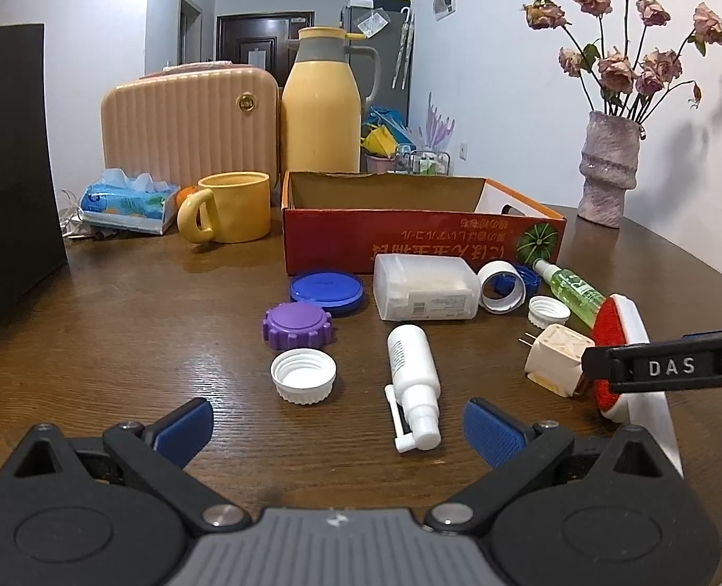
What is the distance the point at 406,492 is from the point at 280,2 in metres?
5.07

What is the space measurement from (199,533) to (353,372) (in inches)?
8.50

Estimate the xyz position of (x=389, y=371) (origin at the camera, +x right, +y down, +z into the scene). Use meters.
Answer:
(0.020, 0.055, 0.272)

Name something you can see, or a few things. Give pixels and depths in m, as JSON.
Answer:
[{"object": "white spray bottle", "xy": [415, 380], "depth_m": 0.225}]

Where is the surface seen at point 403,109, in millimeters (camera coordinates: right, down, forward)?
(366, -1506, 2964)

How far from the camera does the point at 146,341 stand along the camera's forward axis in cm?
28.1

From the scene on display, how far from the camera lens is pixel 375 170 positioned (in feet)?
9.39

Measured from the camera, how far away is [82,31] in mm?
1824

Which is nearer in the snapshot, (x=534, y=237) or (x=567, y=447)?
(x=567, y=447)

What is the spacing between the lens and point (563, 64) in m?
0.66

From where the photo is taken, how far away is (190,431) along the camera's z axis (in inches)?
4.54

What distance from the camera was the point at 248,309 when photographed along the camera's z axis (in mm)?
335

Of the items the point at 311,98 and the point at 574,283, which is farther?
the point at 311,98

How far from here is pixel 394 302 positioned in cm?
31.2

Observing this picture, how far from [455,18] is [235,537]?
8.189ft

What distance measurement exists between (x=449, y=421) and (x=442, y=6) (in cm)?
258.2

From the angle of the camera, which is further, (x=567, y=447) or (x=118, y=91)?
(x=118, y=91)

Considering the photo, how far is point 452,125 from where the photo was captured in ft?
6.88
